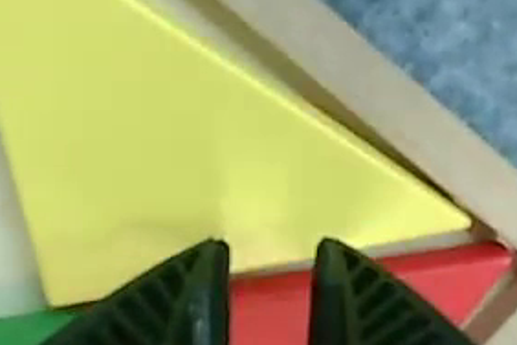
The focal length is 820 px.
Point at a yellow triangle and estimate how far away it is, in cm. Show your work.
Pixel: (145, 145)
Endpoints: (42, 279), (199, 41)
Span in the image = √((199 − 42)² + (279 − 41)²) = 285 px
True span ≈ 4.5 cm
Depth = focal length × true span ÷ span in the image = 820 × 4.5 ÷ 285 = 12.9 cm
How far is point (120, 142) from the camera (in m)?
0.123
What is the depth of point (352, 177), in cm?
12.6
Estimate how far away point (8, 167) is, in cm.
13.0
